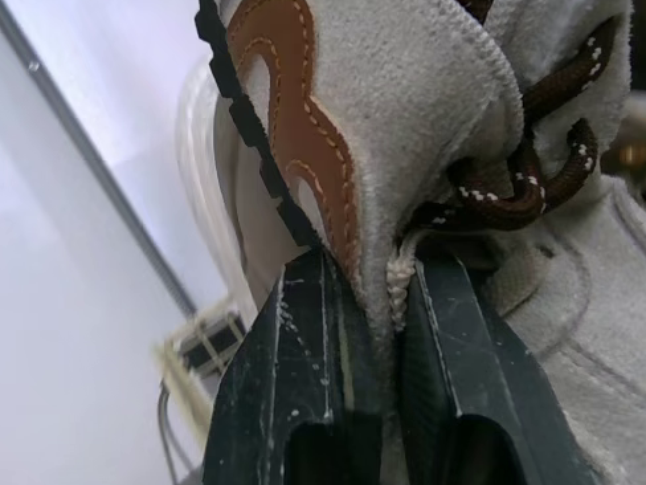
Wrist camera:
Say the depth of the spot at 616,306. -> 0.090 m
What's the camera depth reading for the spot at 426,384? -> 0.066 m
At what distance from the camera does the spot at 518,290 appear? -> 0.089 m
